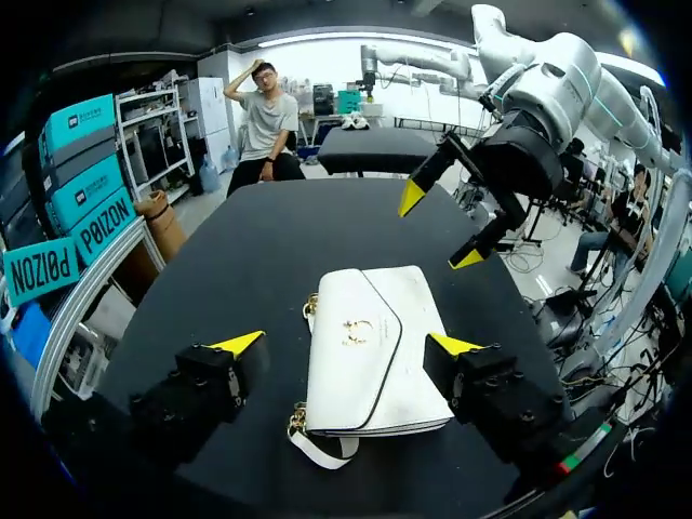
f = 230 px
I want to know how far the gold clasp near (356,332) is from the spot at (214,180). roughly 356.4 cm
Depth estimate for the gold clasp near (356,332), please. roughly 21.0 cm
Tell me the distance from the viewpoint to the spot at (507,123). roughly 15.7 cm
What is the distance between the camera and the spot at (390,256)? roughly 39.3 cm
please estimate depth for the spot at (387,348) roughly 19.2 cm
